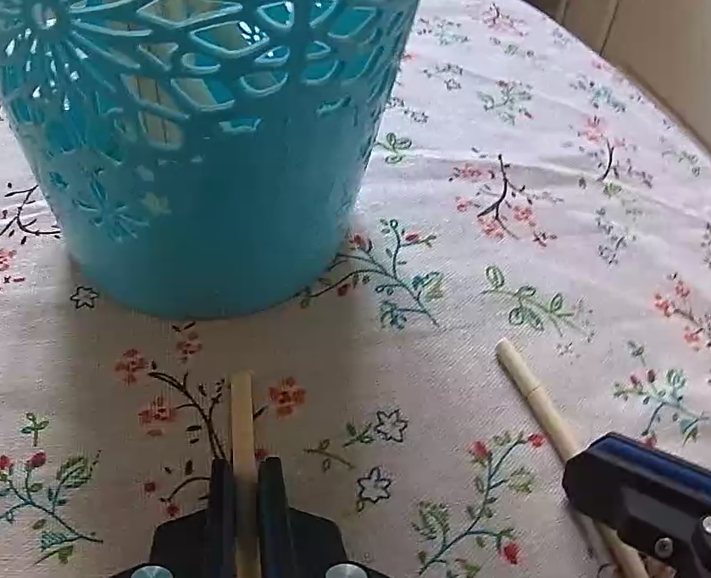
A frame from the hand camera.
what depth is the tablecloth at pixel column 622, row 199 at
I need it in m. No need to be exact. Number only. 0.23
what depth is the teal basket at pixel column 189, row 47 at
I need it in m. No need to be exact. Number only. 0.08
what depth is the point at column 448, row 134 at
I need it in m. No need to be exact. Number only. 0.24
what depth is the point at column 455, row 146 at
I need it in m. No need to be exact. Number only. 0.23
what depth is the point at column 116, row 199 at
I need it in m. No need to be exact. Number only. 0.11
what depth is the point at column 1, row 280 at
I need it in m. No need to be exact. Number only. 0.15
